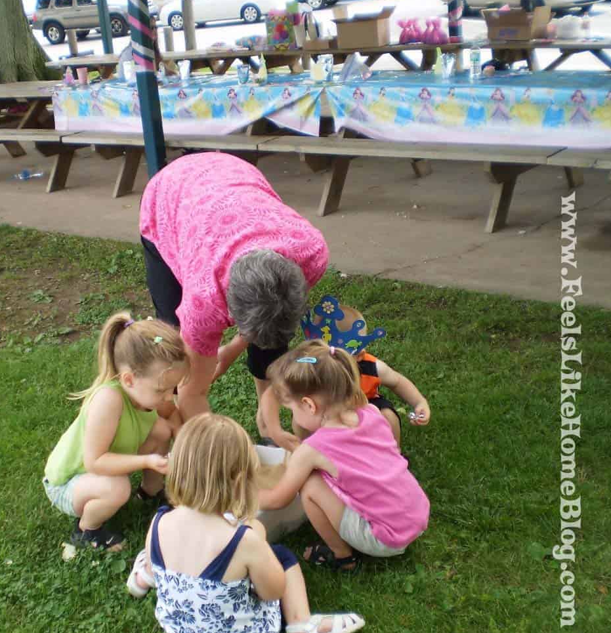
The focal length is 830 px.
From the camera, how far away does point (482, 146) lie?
5.40 m

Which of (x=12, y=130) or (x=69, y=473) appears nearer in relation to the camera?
(x=69, y=473)

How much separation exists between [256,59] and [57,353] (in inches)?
308

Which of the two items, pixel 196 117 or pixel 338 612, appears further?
pixel 196 117

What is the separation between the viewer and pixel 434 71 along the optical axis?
6.54 metres

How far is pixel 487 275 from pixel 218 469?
10.0 ft

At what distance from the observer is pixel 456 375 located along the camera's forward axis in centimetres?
363

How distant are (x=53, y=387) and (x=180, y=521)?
187 cm

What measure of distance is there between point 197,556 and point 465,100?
13.6 ft

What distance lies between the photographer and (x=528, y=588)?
2.41 metres

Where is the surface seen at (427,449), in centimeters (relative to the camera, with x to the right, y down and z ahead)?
(46, 50, 312)

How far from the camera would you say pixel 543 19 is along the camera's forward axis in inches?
314

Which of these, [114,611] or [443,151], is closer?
[114,611]

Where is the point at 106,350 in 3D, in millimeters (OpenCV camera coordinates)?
(-618, 106, 2580)

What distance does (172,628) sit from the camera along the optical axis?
7.31 feet

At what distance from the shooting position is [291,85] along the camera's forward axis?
6358mm

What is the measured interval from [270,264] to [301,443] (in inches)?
27.5

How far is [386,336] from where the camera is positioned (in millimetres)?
4066

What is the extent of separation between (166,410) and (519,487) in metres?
1.23

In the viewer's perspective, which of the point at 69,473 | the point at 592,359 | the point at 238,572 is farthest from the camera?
the point at 592,359

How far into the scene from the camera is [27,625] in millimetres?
2417

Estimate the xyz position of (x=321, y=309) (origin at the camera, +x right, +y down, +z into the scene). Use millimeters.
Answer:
(55, -23, 2910)

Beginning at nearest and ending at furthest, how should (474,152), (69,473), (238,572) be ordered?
1. (238,572)
2. (69,473)
3. (474,152)
